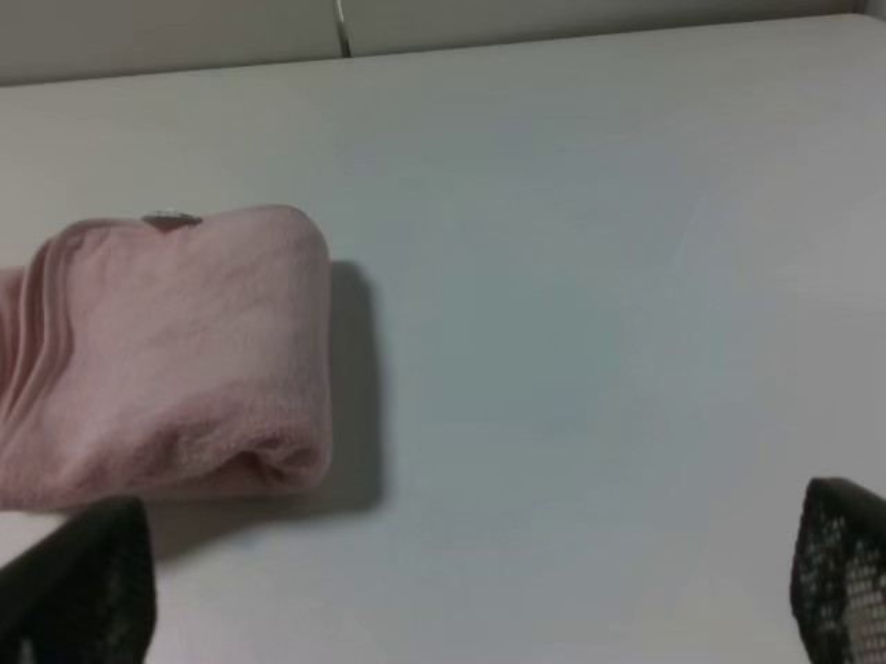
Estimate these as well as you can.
Prompt: Give the along-axis distance from the fingertip plane to the towel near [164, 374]. (in m) No need to be exact. Use a full sentence.
Response: Along the gripper's pointing direction, the towel lies ahead of the fingertips by 0.25m.

Prompt: Side offset from my fingertips to the towel? (in m) No need to be exact. Use a full sentence.
Response: Measured sideways from the fingers, the position of the towel is 0.12m left.

